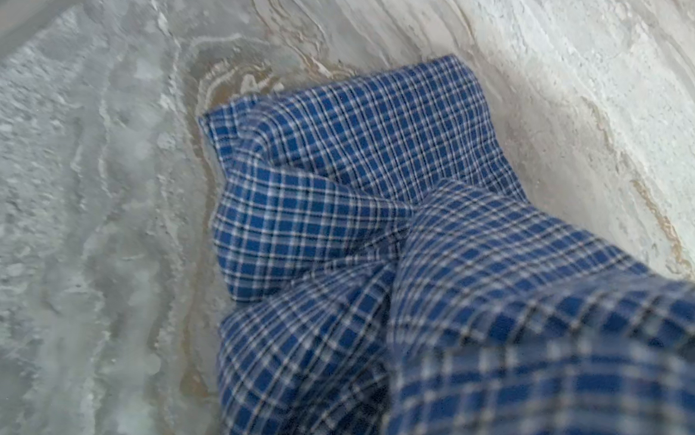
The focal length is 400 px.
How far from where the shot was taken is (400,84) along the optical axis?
0.553ft

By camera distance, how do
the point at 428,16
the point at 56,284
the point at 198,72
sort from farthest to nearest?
the point at 428,16, the point at 198,72, the point at 56,284

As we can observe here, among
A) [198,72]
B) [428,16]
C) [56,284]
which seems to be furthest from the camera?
[428,16]

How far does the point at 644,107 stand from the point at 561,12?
79 mm

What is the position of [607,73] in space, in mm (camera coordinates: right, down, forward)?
(163, -84, 223)

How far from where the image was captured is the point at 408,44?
0.197 m

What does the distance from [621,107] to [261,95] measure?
0.211 meters

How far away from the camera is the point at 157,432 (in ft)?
0.495

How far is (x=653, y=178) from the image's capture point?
0.705 feet

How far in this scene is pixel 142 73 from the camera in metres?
0.170

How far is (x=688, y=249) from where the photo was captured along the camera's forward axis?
211 mm

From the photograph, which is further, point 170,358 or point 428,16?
point 428,16

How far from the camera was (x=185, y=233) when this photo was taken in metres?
0.163

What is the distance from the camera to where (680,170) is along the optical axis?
0.221 m

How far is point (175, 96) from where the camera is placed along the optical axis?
0.171 meters

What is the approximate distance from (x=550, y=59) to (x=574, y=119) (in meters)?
0.037

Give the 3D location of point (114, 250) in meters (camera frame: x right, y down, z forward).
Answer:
(-0.079, 0.010, 0.158)

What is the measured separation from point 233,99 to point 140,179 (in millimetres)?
44

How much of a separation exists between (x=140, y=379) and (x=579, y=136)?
0.743ft

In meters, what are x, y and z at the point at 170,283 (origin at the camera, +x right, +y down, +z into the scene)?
(-0.061, 0.021, 0.159)

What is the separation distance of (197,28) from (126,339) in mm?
115

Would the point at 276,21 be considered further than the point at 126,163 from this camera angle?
Yes

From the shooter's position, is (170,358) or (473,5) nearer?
(170,358)
